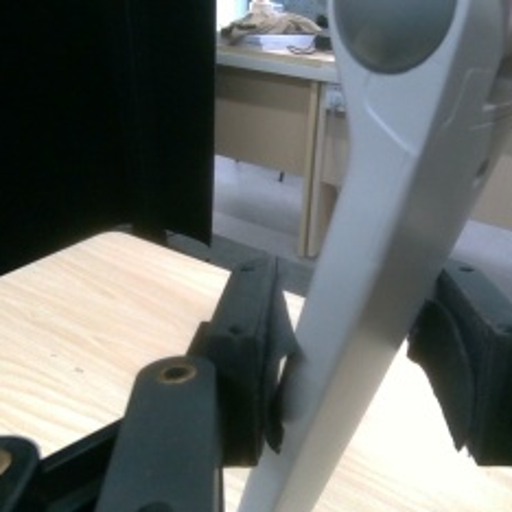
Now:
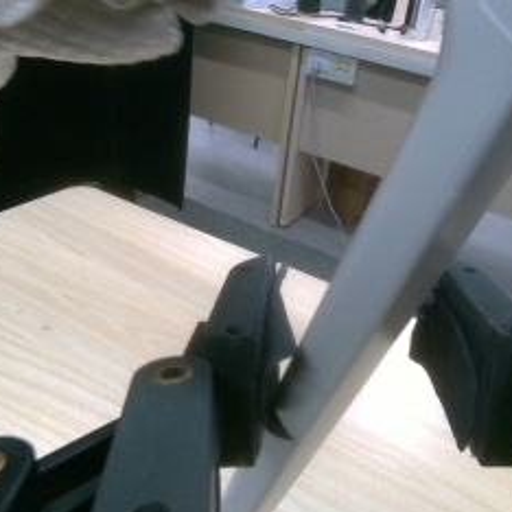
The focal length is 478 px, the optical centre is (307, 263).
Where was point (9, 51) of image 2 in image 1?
moved
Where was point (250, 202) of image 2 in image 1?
[277, 235]
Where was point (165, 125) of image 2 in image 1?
[191, 167]
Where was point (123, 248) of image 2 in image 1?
[151, 289]
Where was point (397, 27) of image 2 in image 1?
hidden
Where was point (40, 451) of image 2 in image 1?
hidden
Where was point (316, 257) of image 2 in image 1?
hidden
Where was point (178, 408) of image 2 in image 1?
on the gripper
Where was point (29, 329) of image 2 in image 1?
[63, 371]
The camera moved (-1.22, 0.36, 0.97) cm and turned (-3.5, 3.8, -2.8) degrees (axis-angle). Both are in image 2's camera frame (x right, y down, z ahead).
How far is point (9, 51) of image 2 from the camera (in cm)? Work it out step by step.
In image 1: it moved, so can't triangulate
Depth ~ 9.2 cm
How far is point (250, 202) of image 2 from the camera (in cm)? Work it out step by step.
In image 1: (277, 235)
Lens distortion: small
Without the rotation = (277, 235) rotated by (3.5, -3.8, 2.8) degrees = (247, 203)
Disparity in x = 247 - 250 = -3 px, too small to triangulate
Depth ~ 204.1 cm
